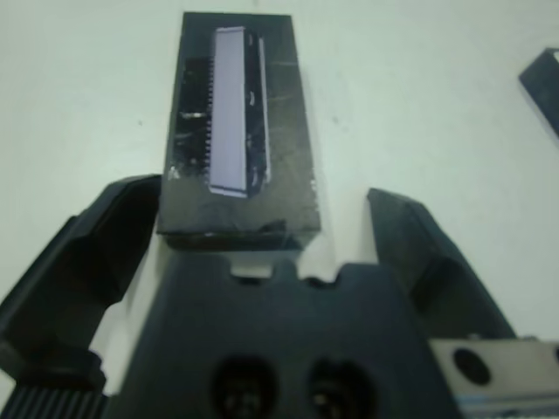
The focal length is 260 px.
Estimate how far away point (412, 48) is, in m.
0.156
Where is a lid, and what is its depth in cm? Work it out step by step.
Position in the image: (236, 131)
Edge pixels: (169, 130), (308, 132)
Size in the image = √((308 - 169)² + (132 - 130)²) = 139 px
Real size ≈ 5.5 cm
Distance from the camera = focal length · real size / size in the image = 260 · 5.5 / 139 = 10.3 cm
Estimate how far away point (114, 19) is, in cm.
15.2
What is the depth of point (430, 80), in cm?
14.7
